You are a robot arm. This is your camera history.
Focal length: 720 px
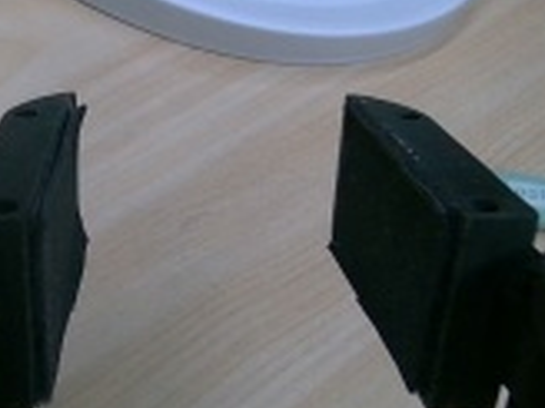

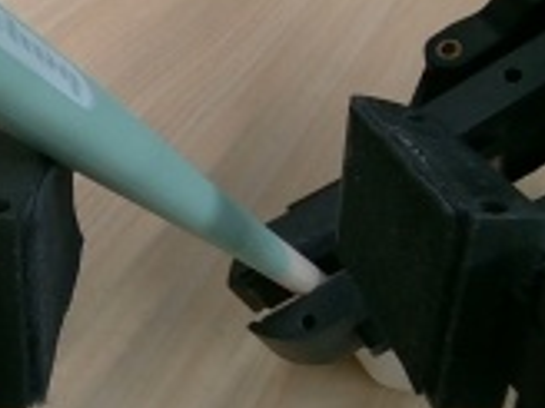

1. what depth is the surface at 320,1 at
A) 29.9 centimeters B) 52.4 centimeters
A)
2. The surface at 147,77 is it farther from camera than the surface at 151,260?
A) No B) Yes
B)
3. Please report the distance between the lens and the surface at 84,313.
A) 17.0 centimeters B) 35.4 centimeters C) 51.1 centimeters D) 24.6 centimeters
A)
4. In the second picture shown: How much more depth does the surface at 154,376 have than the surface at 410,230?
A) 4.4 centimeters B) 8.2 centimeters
B)
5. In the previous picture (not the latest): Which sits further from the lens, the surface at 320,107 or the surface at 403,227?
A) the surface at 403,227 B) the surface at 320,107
B)
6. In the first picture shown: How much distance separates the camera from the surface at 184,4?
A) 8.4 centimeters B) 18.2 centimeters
B)
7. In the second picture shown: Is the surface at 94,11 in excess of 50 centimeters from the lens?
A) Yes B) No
B)
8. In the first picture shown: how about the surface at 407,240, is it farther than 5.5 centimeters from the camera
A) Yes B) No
A)
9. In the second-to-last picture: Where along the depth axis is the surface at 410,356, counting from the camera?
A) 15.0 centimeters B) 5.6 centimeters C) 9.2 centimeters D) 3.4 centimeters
C)
